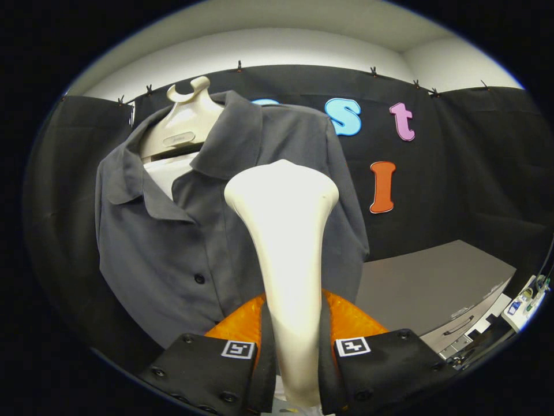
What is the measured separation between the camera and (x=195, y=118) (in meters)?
0.197

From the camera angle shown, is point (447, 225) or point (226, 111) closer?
point (226, 111)

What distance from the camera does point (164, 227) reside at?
0.201 m

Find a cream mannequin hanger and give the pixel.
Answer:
[184,122]

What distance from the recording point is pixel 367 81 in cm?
79.5

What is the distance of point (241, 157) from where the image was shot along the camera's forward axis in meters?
0.194

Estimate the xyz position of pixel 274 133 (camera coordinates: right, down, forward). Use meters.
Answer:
(-0.005, -0.096, 0.195)

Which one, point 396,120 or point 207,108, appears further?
point 396,120

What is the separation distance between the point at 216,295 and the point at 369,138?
1054mm

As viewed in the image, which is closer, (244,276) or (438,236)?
(244,276)

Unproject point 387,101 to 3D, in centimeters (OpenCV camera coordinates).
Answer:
(67.2, -79.0, 82.4)

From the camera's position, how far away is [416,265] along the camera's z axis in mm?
401

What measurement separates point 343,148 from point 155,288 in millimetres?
975

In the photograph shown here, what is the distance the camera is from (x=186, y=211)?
20.0 centimetres

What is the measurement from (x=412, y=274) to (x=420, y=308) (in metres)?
0.146

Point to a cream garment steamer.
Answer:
(286, 242)

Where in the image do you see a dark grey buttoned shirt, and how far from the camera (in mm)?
(175,248), 205 mm

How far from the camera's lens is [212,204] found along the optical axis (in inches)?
8.03

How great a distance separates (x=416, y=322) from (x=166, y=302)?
1.456ft

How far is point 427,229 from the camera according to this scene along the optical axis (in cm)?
97.9
